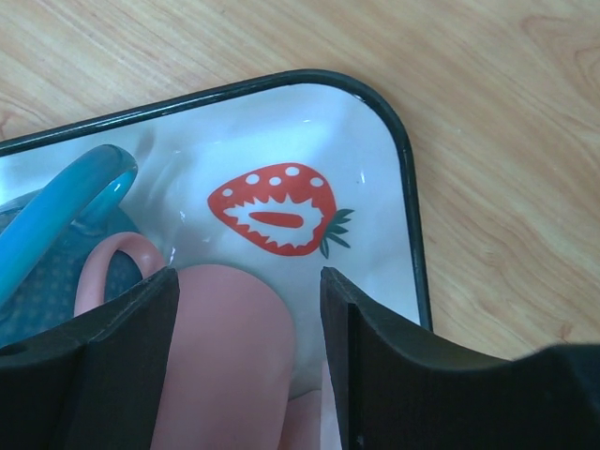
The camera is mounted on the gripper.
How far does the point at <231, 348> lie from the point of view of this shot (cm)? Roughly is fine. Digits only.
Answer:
20
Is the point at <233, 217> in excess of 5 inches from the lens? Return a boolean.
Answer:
True
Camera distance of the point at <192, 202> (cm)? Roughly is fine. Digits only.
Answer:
19
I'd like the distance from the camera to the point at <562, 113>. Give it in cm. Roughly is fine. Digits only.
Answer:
18
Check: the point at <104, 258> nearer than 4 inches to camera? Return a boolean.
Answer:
False
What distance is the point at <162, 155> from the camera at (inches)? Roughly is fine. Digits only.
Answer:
7
